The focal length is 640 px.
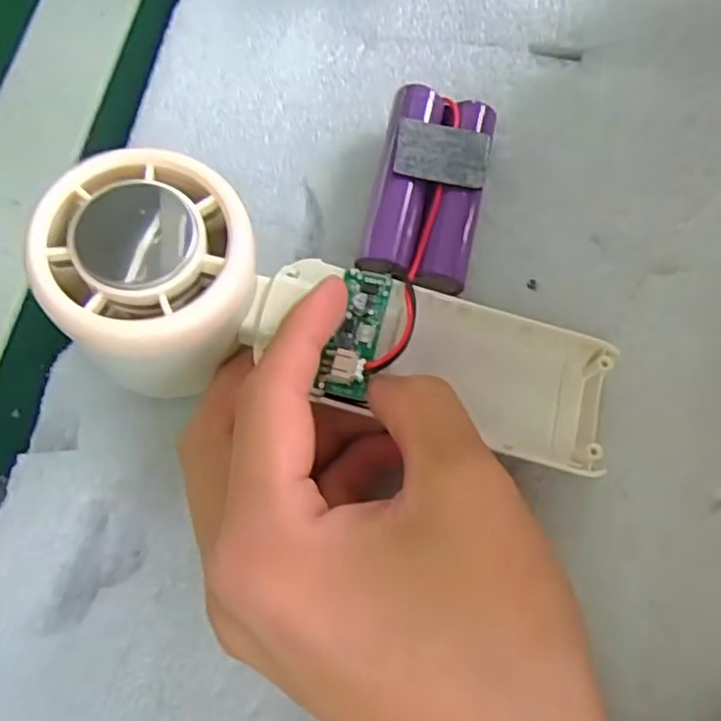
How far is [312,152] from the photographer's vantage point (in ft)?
0.760

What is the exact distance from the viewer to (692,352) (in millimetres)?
208

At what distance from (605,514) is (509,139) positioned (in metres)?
0.134

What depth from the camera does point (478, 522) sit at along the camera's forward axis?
13.6 centimetres

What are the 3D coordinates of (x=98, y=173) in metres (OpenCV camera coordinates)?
(-0.068, -0.049, 0.167)

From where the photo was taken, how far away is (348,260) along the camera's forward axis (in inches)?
8.62

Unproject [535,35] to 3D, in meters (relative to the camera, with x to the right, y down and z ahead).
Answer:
(0.066, -0.123, 0.242)

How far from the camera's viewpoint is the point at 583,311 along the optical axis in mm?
214

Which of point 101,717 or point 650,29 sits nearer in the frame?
point 101,717

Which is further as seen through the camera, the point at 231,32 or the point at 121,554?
the point at 231,32

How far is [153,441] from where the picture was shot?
20.0cm

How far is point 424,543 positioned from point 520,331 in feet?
0.299

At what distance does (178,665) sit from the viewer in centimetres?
18.3

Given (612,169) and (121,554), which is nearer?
(121,554)

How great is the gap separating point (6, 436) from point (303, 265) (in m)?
0.117

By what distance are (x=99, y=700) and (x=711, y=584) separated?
179 millimetres

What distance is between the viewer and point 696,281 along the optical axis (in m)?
0.215

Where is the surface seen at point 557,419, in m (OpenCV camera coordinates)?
(0.061, 0.018, 0.198)

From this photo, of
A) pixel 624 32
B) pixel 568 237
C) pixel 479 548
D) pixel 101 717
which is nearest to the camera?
pixel 479 548

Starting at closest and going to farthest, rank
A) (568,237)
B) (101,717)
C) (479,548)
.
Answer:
(479,548)
(101,717)
(568,237)

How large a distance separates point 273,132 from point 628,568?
18.8 cm

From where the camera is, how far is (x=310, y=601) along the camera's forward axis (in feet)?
0.414

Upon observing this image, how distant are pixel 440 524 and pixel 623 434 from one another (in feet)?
0.310
